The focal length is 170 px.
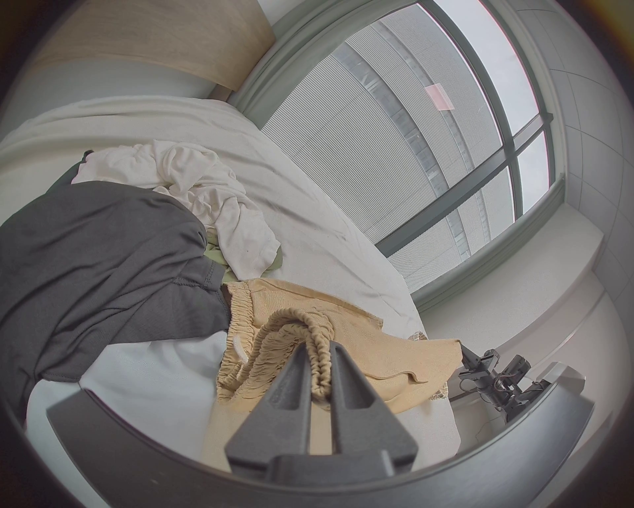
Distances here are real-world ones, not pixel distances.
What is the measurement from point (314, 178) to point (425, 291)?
155.1cm

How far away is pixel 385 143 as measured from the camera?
991mm

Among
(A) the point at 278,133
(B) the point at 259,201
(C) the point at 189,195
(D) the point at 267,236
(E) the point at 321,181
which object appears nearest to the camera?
(C) the point at 189,195

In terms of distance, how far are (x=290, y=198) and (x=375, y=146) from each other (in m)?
0.869

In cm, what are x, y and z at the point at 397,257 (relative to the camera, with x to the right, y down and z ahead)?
(73.9, 3.0, 146.7)

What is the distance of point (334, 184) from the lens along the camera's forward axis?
3.827 ft

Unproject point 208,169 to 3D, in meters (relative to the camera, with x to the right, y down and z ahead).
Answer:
(-0.163, -0.129, 0.217)

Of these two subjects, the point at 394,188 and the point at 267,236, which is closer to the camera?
the point at 267,236

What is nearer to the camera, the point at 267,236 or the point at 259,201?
the point at 267,236

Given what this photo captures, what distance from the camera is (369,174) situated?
1132 millimetres

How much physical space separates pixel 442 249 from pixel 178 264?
191.9 centimetres

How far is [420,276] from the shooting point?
1.652m

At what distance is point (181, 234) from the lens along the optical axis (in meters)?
0.152

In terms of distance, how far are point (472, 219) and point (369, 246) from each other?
115.7 centimetres

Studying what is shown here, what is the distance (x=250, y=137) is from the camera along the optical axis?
631 millimetres

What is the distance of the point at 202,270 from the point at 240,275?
0.226 ft

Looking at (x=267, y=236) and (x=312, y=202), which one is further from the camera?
(x=312, y=202)

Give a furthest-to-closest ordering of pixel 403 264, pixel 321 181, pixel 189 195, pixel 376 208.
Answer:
pixel 403 264 → pixel 376 208 → pixel 321 181 → pixel 189 195

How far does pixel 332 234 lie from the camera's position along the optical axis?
0.641 meters

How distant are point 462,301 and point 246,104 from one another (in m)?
2.586

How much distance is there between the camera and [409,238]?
52.10 inches

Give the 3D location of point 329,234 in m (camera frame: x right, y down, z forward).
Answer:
(0.050, -0.074, 0.621)

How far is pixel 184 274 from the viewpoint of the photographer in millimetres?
145
